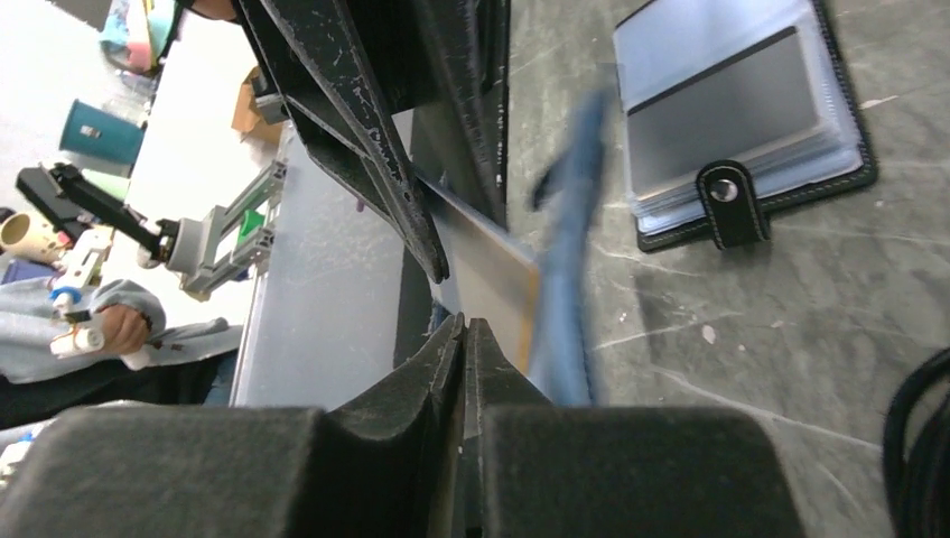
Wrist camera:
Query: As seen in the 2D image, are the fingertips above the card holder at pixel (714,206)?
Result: No.
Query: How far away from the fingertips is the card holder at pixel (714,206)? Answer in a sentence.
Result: Distance from the claw tips to the card holder at pixel (714,206) is estimated at 12.3 centimeters.
